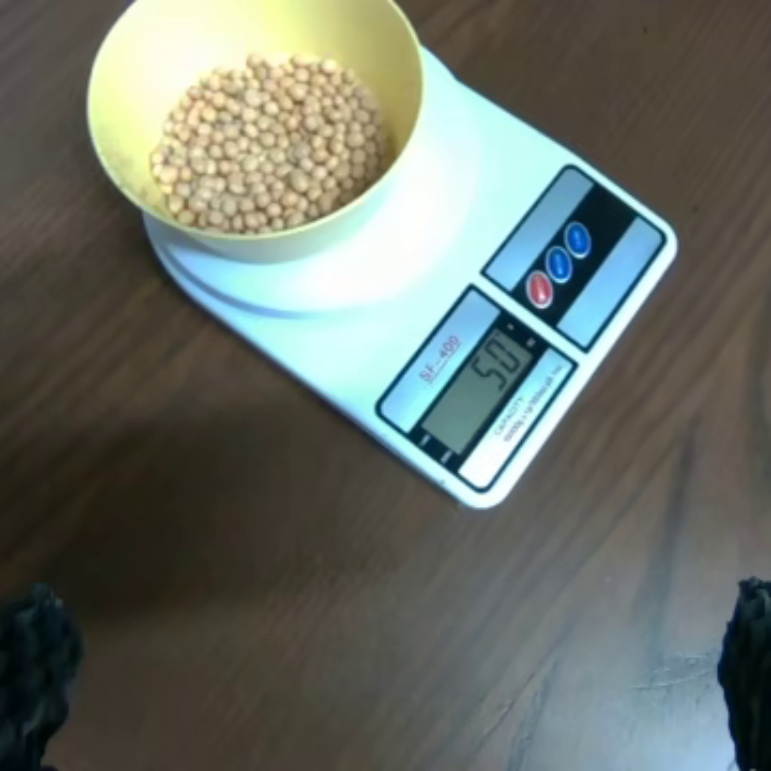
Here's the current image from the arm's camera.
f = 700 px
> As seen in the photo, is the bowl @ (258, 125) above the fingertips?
Yes.
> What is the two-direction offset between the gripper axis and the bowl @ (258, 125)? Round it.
0.06 m left / 0.04 m up.
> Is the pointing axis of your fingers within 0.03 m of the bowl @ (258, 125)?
No.
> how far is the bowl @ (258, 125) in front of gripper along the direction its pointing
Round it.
0.23 m.
